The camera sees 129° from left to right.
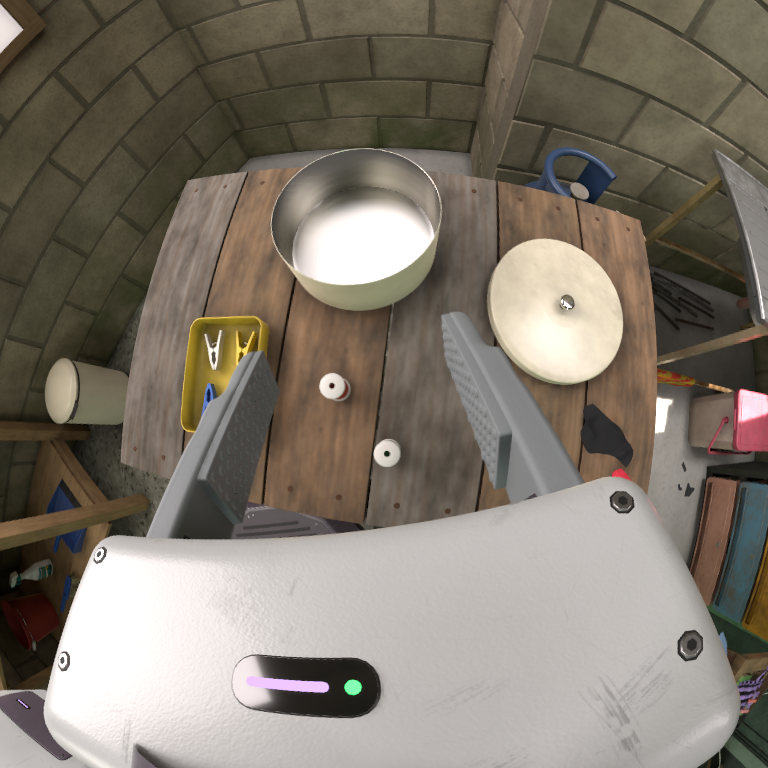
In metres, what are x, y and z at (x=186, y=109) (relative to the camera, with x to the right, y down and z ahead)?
(-0.755, -1.050, 0.848)

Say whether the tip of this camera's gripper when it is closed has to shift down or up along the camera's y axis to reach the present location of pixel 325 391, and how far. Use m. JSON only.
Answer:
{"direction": "down", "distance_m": 0.023}

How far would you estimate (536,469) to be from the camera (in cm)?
6.3

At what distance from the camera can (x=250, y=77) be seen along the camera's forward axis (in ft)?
2.76

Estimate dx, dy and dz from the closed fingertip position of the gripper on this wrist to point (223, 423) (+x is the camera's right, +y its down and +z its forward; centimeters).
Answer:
(-3.8, 2.8, -4.7)

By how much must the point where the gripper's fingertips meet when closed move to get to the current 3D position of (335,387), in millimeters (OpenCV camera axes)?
(-40, 19, 222)

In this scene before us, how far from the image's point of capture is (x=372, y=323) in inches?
16.42

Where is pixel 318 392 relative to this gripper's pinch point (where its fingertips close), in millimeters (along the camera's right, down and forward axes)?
(-68, 26, 266)

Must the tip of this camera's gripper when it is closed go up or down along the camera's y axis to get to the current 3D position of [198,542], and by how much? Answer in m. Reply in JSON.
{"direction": "down", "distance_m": 0.043}

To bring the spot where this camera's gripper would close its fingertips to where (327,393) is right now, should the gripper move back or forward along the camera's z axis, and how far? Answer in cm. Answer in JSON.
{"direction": "forward", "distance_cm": 22.2}

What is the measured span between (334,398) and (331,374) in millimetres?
26

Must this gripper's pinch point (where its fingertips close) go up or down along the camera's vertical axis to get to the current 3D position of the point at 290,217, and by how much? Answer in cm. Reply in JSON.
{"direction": "up", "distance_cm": 20.4}

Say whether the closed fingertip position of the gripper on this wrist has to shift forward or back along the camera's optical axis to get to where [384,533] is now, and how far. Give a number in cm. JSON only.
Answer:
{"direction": "back", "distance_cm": 9.8}

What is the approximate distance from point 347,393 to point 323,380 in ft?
0.15

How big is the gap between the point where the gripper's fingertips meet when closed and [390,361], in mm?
267

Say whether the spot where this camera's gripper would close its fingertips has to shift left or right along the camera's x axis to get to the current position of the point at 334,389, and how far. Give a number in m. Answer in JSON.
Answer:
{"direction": "left", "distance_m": 0.041}

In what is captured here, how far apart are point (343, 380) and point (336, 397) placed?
20 millimetres

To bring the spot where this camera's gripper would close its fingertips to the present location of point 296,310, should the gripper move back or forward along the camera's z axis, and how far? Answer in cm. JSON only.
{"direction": "forward", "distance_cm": 28.0}

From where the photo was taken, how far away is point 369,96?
0.98 m

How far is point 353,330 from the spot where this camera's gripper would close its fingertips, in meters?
0.28
